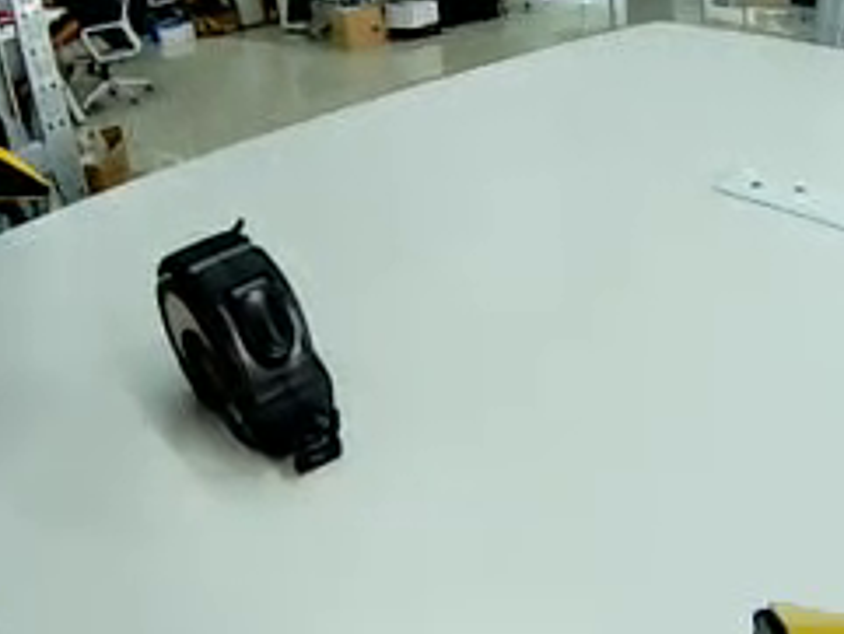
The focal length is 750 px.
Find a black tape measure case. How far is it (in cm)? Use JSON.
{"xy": [232, 317], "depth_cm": 30.1}
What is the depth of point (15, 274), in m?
0.547
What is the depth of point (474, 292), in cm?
42.2
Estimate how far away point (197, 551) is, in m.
0.275
